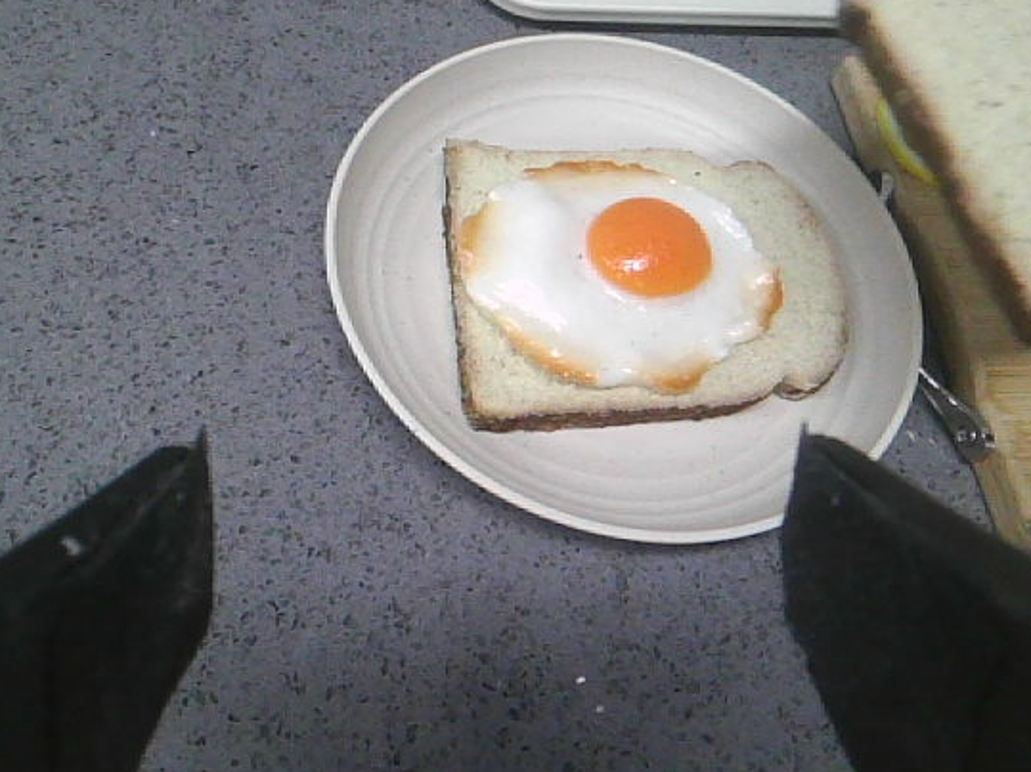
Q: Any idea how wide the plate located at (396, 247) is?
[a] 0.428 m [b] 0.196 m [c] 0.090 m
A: [b] 0.196 m
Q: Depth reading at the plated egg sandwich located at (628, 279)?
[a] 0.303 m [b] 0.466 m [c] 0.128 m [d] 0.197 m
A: [a] 0.303 m
